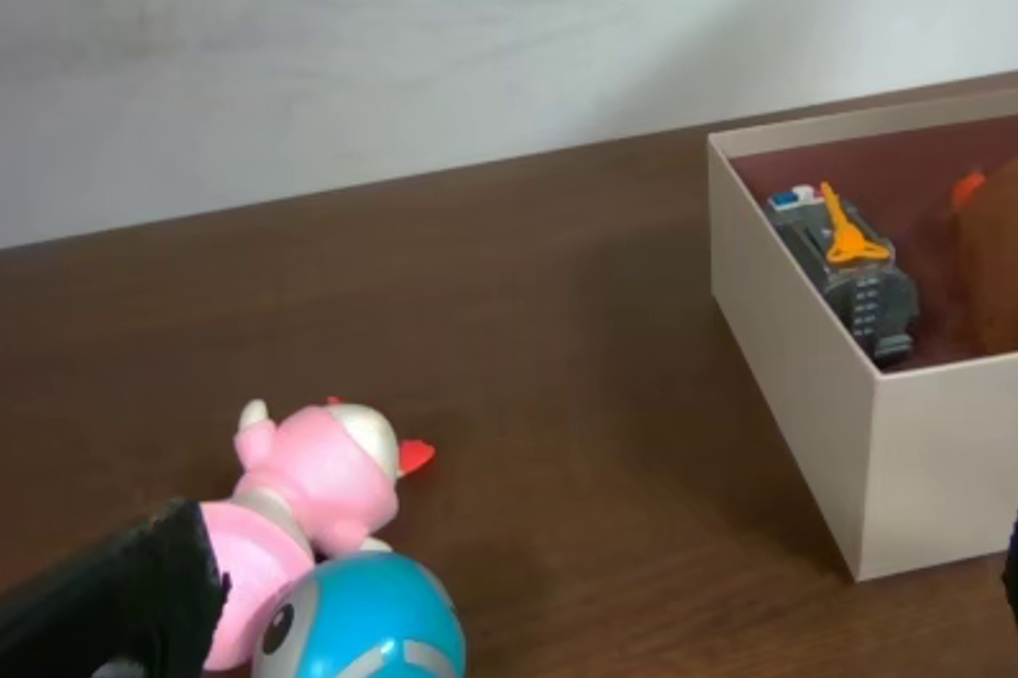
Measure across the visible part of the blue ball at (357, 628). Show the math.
Physical size ~ 5.2 cm
Opposite edges: (267, 628), (459, 628)
Size in the image = 459 - 267 = 192 px
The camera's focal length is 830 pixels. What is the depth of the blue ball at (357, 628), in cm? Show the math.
Distance from the camera = focal length * physical size / size in the image = 830 * 5.2 / 192 = 22.5 cm
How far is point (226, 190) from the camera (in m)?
0.60
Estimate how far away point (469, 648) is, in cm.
27.8
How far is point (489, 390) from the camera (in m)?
0.40
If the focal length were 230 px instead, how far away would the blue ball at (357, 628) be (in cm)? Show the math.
Distance from the camera = focal length * physical size / size in the image = 230 * 5.2 / 192 = 6.2 cm
